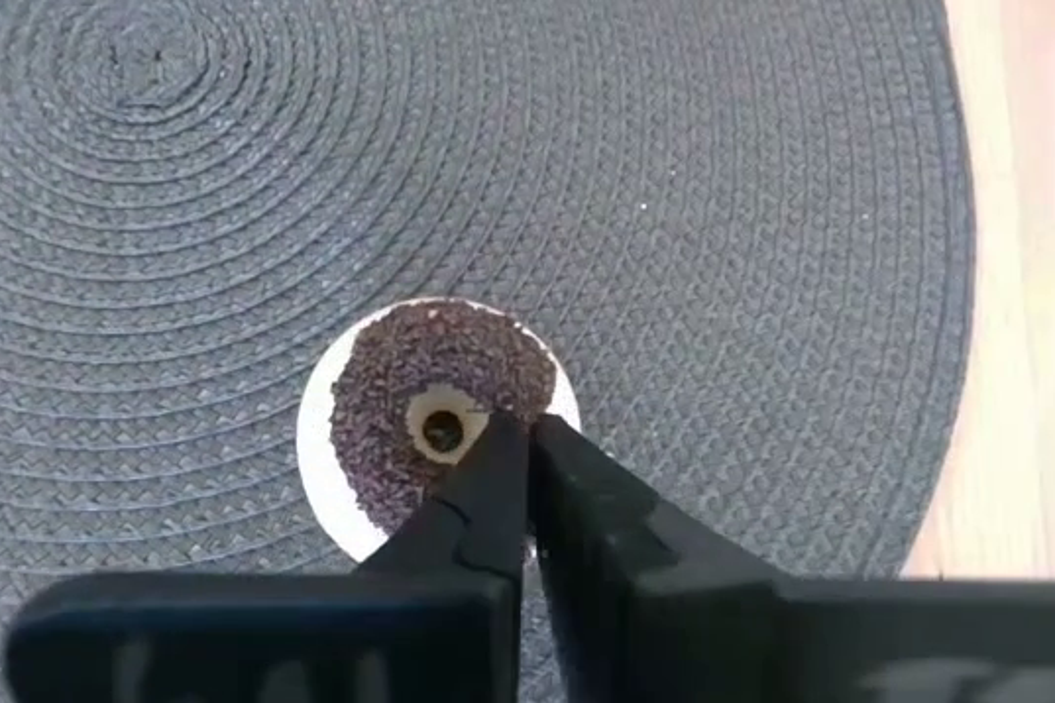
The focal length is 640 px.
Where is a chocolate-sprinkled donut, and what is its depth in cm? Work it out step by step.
Position in the image: (415, 417)
Edges: (339, 461), (513, 323)
Span in pixels = sqrt((513 - 339)**2 + (461 - 323)**2) = 222 px
Physical span ~ 4.1 cm
Depth = focal length * physical span / span in pixels = 640 * 4.1 / 222 = 11.8 cm
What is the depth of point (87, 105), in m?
0.135
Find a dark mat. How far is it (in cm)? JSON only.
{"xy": [124, 236], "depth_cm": 12.9}
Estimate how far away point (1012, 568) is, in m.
0.121
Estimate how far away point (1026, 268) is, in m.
0.139
